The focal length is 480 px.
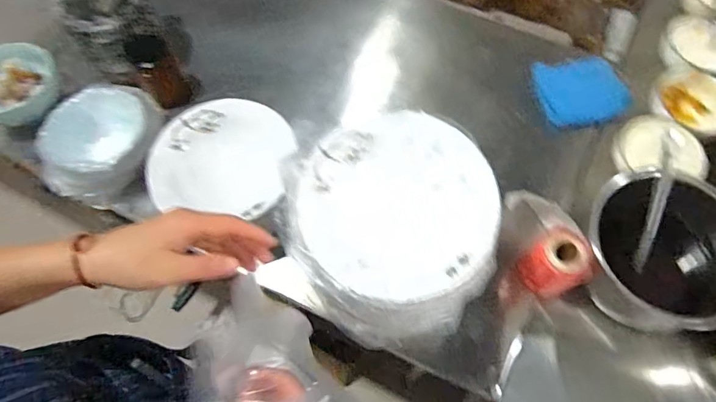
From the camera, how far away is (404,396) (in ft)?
4.28

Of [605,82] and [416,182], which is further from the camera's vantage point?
[605,82]

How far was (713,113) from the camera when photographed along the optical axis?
74.4cm

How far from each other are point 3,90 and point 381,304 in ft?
2.40

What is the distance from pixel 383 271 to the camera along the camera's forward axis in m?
0.46

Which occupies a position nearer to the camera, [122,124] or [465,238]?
[465,238]

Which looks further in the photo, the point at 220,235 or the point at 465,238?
the point at 465,238

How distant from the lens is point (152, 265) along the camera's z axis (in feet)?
1.27

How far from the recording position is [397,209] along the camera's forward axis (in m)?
0.49

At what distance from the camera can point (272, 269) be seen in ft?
2.29

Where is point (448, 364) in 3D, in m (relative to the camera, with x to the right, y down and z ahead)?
(0.116, 0.210, 0.618)

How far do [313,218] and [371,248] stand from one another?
65mm

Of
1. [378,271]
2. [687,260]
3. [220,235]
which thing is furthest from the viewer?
[687,260]

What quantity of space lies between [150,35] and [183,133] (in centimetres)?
20.4

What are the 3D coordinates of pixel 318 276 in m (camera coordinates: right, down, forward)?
(-0.039, 0.074, 0.470)

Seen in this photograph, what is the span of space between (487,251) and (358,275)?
0.12 meters

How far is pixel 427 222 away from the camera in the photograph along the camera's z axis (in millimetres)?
480

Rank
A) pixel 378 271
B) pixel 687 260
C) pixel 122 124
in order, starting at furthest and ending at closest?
pixel 122 124 > pixel 687 260 > pixel 378 271

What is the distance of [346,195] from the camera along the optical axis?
48.6 cm

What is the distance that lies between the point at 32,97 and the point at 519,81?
782 mm

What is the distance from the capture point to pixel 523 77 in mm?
812

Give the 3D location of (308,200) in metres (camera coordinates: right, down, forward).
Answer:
(-0.050, -0.001, 0.486)

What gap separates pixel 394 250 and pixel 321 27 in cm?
55.7
